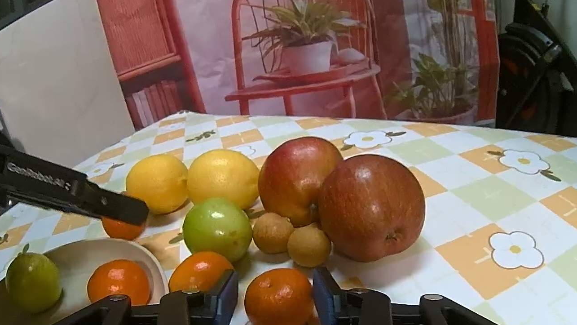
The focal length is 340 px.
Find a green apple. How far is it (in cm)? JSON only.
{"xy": [218, 229], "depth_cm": 20.4}
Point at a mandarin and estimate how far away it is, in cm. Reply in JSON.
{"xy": [119, 282], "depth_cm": 17.9}
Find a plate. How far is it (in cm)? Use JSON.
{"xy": [142, 254], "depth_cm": 20.9}
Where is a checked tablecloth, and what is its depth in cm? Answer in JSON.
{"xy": [514, 198], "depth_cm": 21.8}
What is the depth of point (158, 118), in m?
0.865
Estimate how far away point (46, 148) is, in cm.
111.5
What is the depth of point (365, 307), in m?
0.088
